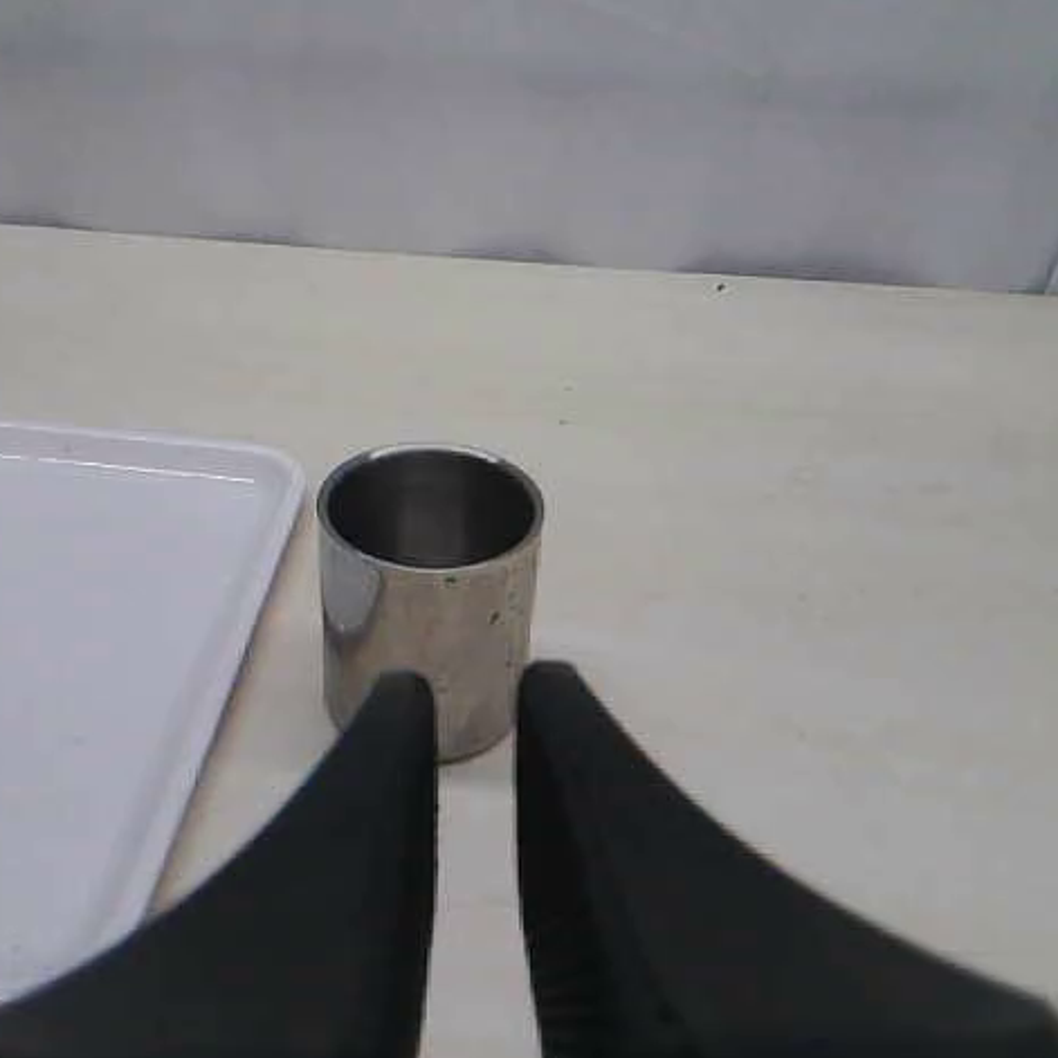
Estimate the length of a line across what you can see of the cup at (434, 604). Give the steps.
Real span ≈ 6.5 cm
Edges: (322, 604), (533, 604)
Span in pixels = 533 - 322 = 211 px
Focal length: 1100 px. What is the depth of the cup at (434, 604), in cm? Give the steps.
Distance from the camera = focal length · real span / span in pixels = 1100 · 6.5 / 211 = 33.9 cm
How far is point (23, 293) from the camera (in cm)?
60.9
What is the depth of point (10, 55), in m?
0.64
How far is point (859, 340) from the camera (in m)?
0.62
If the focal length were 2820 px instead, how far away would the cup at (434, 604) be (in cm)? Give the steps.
Distance from the camera = focal length · real span / span in pixels = 2820 · 6.5 / 211 = 86.9 cm
